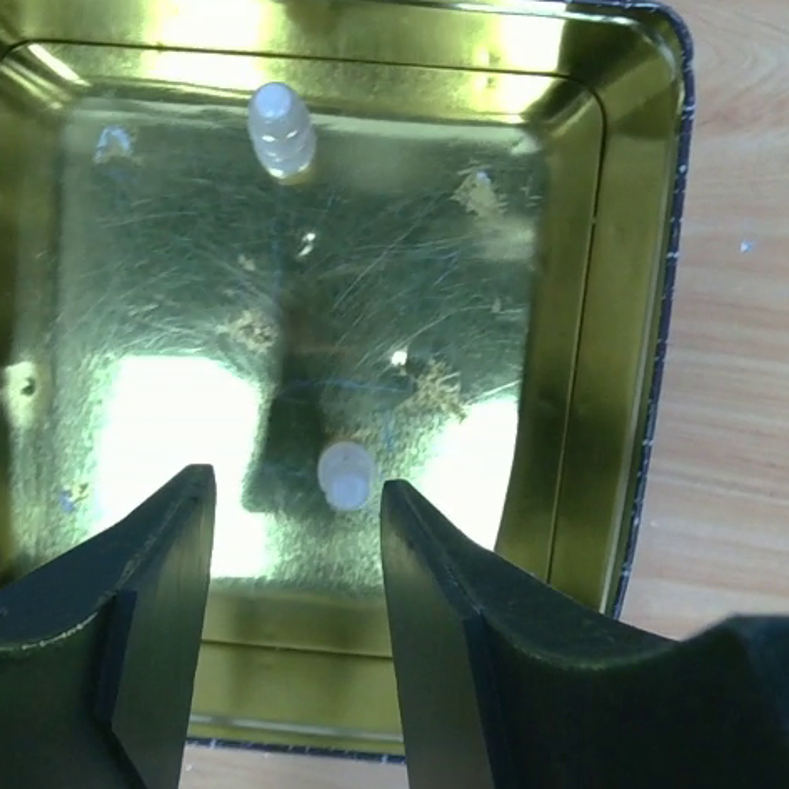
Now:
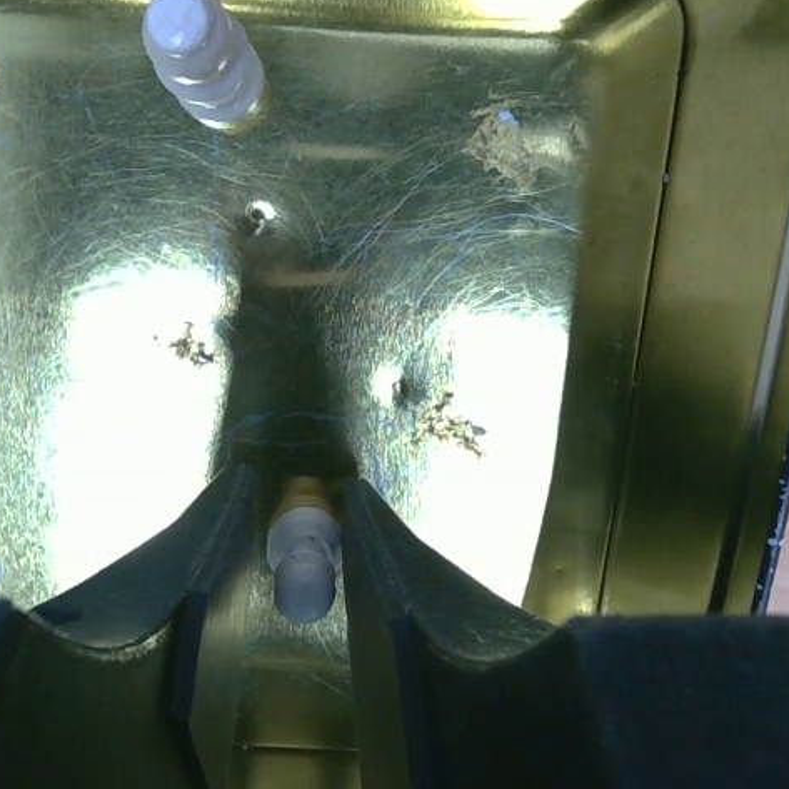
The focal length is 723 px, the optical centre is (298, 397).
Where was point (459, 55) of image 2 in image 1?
[449, 135]
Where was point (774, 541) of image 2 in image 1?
[647, 442]
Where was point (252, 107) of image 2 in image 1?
[305, 165]
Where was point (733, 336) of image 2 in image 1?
[628, 318]
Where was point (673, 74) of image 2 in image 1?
[596, 151]
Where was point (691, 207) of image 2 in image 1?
[607, 239]
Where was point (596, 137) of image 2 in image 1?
[545, 192]
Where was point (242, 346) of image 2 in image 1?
[291, 330]
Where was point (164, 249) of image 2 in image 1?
[240, 258]
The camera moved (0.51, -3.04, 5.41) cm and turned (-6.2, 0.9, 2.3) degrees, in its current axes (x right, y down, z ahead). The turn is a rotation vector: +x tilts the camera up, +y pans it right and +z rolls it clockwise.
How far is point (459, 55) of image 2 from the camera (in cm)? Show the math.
Same point in image 1: (449, 135)
Lens distortion: small
Without the rotation = (449, 135) rotated by (6.2, -0.9, -2.3) degrees = (431, 37)
Shift in x = 431 - 459 = -28 px
Pixels from centre = 431 - 298 = 133 px
Depth = (focal length × move right - pixels from centre × move ahead) / shift = (723 × 0.51 - 133 × 5.41) / (-28) = (368.73 - 719.53) / (-28) = -350.8 / (-28) = 12.5 cm
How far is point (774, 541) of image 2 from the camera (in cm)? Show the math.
Same point in image 1: (647, 442)
Lens distortion: small
Without the rotation = (647, 442) rotated by (6.2, -0.9, -2.3) degrees = (633, 350)
Shift in y = 350 - 541 = -191 px
Pixels from centre = 350 - 397 = -47 px
Depth = (focal length × move down - pixels from centre × move ahead) / shift = (723 × (-3.04) - (-47) × 5.41) / (-191) = (-2197.92 - (-254.27)) / (-191) = -1943.65 / (-191) = 10.2 cm
